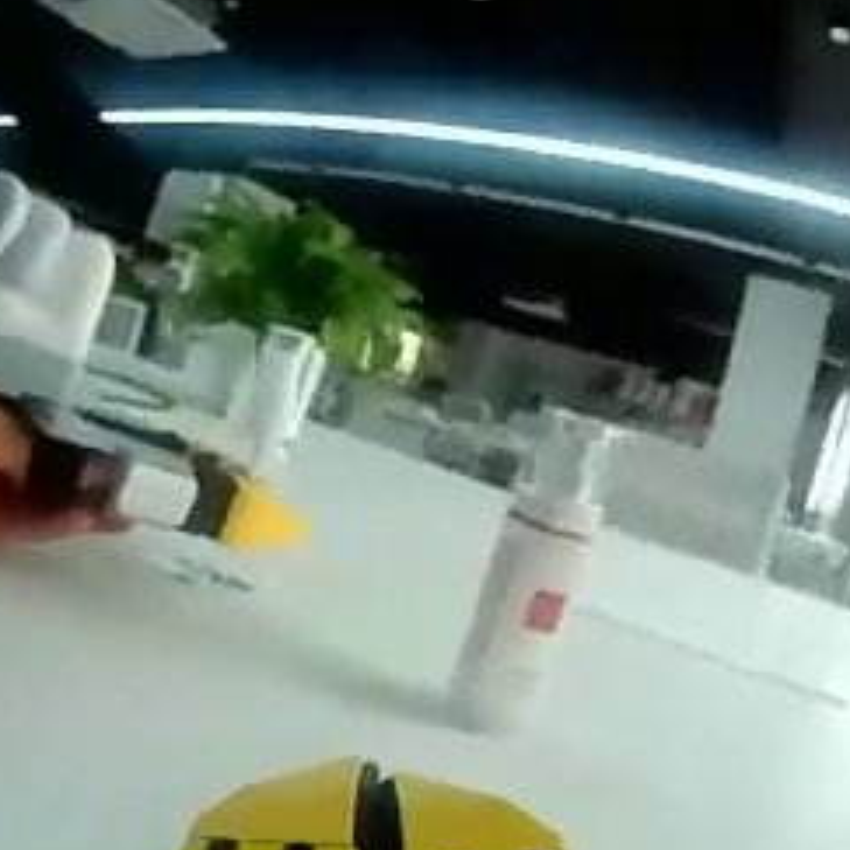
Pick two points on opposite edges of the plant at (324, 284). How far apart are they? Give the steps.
Real span: about 35.1 cm
Endpoints: (179, 236), (418, 316)
Span in the image = sqrt((418 - 179)^2 + (316 - 236)^2) = 252 px
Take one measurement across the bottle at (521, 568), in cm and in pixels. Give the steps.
Real span: about 3.4 cm
Endpoints: (490, 557), (575, 588)
Span in the image = sqrt((575 - 490)^2 + (588 - 557)^2) = 90 px
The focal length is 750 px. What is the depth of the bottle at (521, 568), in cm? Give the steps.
Distance = focal length * real span / span in the image = 750 * 3.4 / 90 = 28.3 cm
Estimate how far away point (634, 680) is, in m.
0.381
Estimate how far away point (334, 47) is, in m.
3.668
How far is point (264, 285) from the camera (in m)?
0.915
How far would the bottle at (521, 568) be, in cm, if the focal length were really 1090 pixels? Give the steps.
Distance = focal length * real span / span in the image = 1090 * 3.4 / 90 = 41.2 cm
